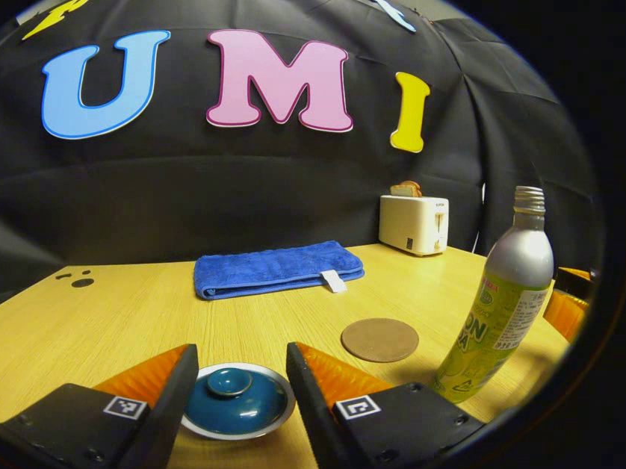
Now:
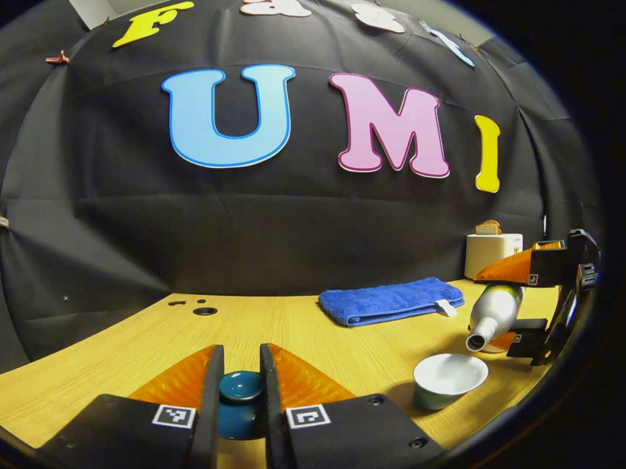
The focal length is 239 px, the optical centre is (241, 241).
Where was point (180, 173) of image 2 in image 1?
[54, 149]
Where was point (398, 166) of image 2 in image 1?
[282, 119]
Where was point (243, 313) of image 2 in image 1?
[115, 283]
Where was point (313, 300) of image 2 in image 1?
[190, 267]
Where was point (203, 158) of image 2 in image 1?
[67, 131]
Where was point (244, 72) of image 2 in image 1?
[118, 42]
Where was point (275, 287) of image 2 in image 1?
[152, 255]
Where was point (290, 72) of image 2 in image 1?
[166, 35]
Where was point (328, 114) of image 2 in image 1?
[201, 71]
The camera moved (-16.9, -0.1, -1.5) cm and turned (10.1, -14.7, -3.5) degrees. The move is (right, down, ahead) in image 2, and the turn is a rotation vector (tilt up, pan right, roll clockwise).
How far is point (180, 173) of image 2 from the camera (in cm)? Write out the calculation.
Same point in image 1: (54, 149)
Lens distortion: too large to triangulate
Depth by eye ≈ 55.8 cm
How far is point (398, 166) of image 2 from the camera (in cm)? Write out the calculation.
Same point in image 1: (282, 119)
Lens distortion: too large to triangulate
Depth by eye ≈ 49.3 cm
